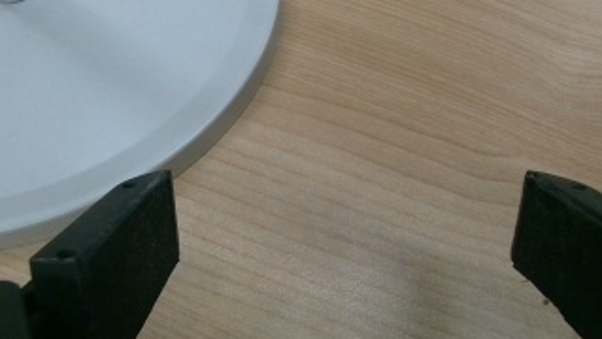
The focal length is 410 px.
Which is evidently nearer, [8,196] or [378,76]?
[8,196]

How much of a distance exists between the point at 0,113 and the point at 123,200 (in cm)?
9.5

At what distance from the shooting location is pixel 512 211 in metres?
0.132

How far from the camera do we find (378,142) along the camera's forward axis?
14.3 centimetres

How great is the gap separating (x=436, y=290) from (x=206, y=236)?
72 millimetres

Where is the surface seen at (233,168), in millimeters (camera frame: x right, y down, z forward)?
(-23, 0, 139)

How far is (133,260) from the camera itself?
7.3 cm

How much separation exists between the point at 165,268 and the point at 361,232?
0.064m

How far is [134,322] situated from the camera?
0.075 metres

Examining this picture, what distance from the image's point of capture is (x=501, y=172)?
139 mm

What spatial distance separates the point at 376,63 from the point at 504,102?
0.050 meters

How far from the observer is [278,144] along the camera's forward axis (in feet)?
0.469

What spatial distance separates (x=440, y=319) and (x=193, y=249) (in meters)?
0.076

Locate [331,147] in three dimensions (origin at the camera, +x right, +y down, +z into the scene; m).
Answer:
(0.011, -0.008, 0.142)

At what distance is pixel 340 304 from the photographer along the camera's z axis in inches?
4.70

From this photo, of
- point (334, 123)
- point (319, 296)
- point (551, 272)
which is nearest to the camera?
point (551, 272)

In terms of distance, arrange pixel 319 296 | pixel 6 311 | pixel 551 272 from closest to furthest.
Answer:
pixel 6 311
pixel 551 272
pixel 319 296

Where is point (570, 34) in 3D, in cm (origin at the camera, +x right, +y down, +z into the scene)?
(11.3, -5.6, 16.7)

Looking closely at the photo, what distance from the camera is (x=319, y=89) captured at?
0.503 ft

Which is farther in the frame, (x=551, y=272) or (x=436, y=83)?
(x=436, y=83)

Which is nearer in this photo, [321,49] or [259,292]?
[259,292]

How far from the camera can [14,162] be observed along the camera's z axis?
12.9 centimetres

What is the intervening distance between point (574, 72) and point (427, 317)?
0.115 m
